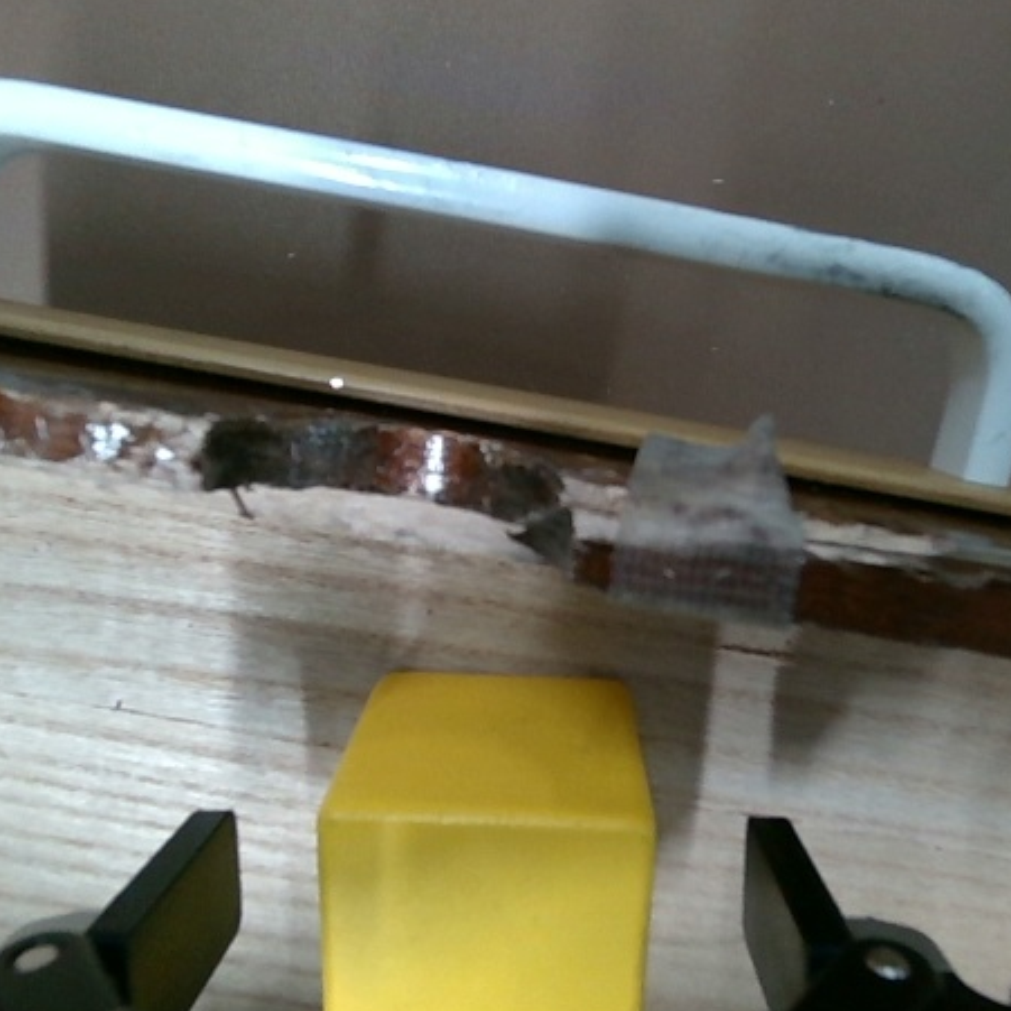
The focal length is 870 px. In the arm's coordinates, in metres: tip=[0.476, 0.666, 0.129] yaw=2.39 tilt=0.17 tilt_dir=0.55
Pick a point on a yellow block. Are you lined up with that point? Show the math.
Yellow block: at (485, 823)
Spot straight below the gripper: (499, 839)
Gap right in the image ≈ 0.001 m
Gap up in the image ≈ 0.023 m
Image right, in the arm's axes = (cos(yaw), sin(yaw)) = (cos(2.39), sin(2.39)) = (-0.731, 0.683)
Image up, in the arm's axes = (-sin(yaw), cos(yaw)) = (-0.683, -0.731)
Move = gap right × image right + gap up × image up = 0.001 × (-0.731, 0.683) + 0.023 × (-0.683, -0.731) = (-0.016, -0.016) m
New position = tip + move = (0.476, 0.666) + (-0.016, -0.016) = (0.460, 0.650) m
Length of the move = √((-0.016)² + (-0.016)²) = 0.023 m
Lined up (within 0.02 m)? 0.023 ≥ 0.02, so no
